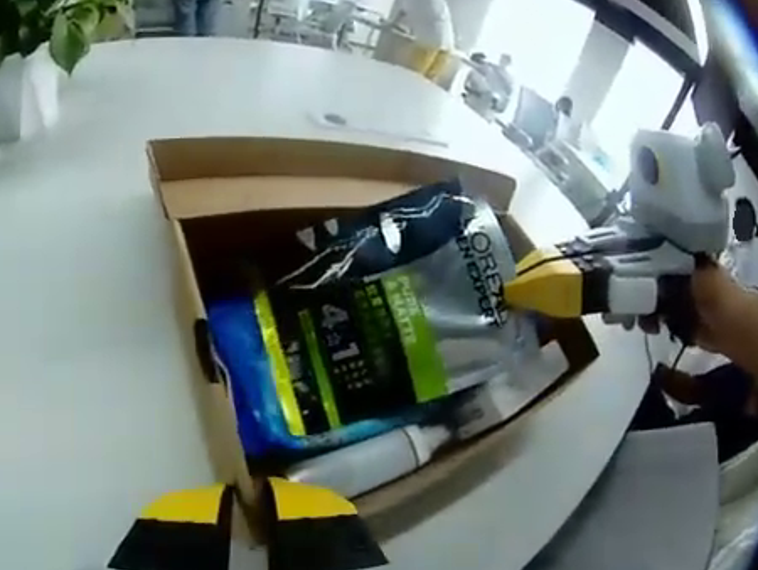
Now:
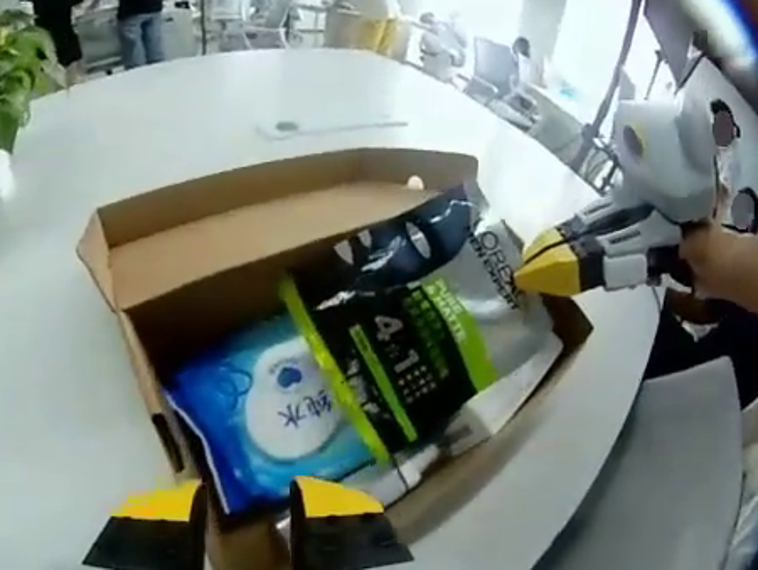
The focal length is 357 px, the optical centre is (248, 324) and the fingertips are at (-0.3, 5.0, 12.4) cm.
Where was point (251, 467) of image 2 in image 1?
[267, 414]
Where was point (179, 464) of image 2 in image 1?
[212, 377]
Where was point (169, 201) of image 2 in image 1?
[221, 151]
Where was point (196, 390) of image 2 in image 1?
[223, 326]
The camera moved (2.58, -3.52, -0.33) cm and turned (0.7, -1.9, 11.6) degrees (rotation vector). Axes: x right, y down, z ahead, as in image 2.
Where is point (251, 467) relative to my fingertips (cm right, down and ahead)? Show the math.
In image 1: (267, 414)
Lens distortion: too large to triangulate
Estimated depth ≈ 19.1 cm
Right of the camera ≈ 0.2 cm
Down from the camera ≈ 8.1 cm
Offset = (right, down, depth) - fingertips = (0.2, 8.1, 19.1) - (-0.3, 5.0, 12.4) = (0.5, 3.1, 6.7) cm
Between the fingers? no
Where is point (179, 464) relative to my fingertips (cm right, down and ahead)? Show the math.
In image 1: (212, 377)
Lens distortion: too large to triangulate
Estimated depth ≈ 14.8 cm
Right of the camera ≈ -3.1 cm
Down from the camera ≈ 6.2 cm
Offset = (right, down, depth) - fingertips = (-3.1, 6.2, 14.8) - (-0.3, 5.0, 12.4) = (-2.8, 1.2, 2.4) cm
Between the fingers? no
